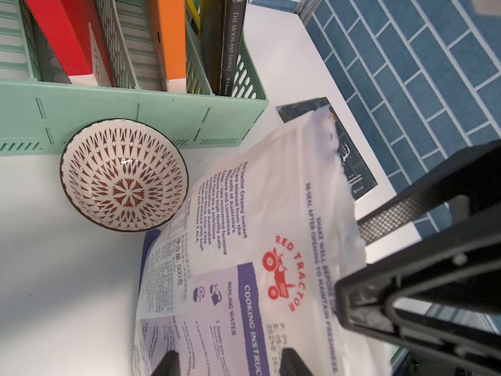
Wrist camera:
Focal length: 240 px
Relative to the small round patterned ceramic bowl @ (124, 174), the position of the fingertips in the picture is lower.
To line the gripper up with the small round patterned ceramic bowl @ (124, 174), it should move 122 mm to the left and 7 mm up.
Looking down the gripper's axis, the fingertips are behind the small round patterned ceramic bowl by 201 mm.
